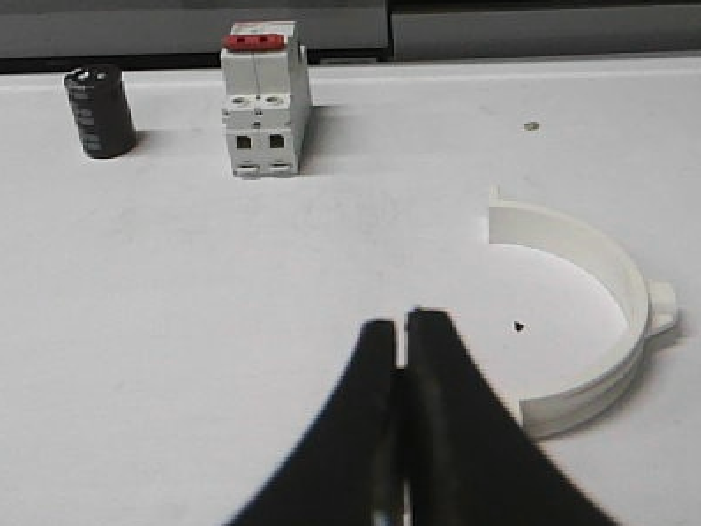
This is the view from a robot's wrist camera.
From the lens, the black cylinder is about 475 mm away.
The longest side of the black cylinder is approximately 51 mm.
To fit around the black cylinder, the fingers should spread 29 mm.
